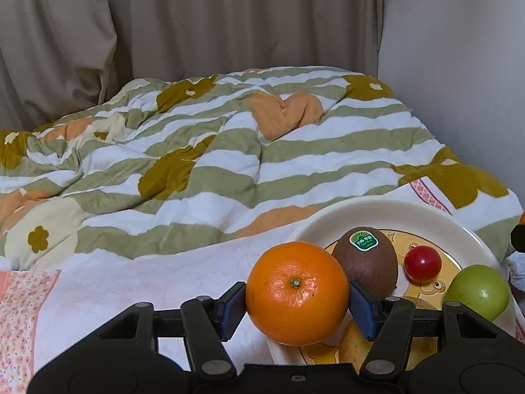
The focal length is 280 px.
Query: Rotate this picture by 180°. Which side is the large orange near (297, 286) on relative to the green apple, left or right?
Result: right
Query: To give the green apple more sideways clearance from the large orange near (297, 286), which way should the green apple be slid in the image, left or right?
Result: right
